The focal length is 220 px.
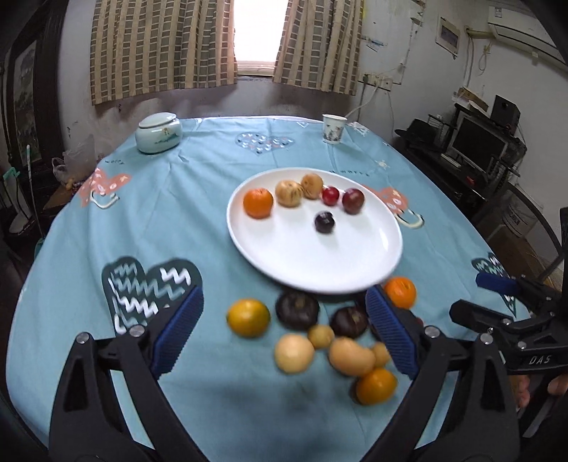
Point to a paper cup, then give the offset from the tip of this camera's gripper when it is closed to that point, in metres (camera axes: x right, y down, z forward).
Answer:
(333, 128), offset (0.148, -0.320, 0.458)

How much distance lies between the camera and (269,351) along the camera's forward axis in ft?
0.619

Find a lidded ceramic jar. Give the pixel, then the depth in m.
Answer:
(159, 132), 0.446 m

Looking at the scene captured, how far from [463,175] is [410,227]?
2.985 ft

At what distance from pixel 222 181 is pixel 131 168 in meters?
0.245

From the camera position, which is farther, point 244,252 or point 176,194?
point 176,194

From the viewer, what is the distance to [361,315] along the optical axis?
20.9 cm

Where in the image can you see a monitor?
[479, 142]

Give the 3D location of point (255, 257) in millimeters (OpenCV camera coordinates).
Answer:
(-34, 38, 254)

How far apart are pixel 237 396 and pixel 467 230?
1.741 feet

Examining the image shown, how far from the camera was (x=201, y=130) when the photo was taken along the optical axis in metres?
0.599

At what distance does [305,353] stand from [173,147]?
568 mm

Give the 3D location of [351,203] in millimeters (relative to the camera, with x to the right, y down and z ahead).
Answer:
(111, -37, 344)

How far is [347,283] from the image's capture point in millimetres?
250

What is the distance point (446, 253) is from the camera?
1.026ft

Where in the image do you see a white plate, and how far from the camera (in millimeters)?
(301,259), 278 millimeters

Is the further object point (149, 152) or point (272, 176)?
point (149, 152)

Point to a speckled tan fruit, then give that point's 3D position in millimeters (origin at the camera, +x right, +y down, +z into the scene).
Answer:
(289, 193), at (9, -49, 333)

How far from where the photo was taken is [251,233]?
0.298 m

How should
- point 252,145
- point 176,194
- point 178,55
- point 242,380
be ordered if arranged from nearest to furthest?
point 242,380, point 176,194, point 252,145, point 178,55

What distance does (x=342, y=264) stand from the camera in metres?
0.278

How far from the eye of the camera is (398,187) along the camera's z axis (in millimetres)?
460
